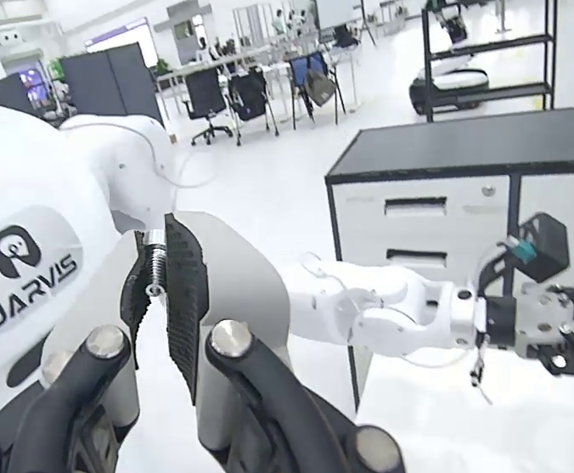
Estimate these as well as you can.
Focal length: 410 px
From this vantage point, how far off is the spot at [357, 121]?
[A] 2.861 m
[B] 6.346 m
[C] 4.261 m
[C] 4.261 m
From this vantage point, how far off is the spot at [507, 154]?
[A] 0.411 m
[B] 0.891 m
[B] 0.891 m
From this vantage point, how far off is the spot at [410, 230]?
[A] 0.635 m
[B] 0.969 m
[B] 0.969 m
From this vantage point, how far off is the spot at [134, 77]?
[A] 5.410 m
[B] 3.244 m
[B] 3.244 m
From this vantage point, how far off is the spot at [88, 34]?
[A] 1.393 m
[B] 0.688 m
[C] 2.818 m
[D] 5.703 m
[D] 5.703 m
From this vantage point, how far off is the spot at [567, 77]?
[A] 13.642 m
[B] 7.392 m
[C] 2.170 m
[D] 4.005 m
[D] 4.005 m
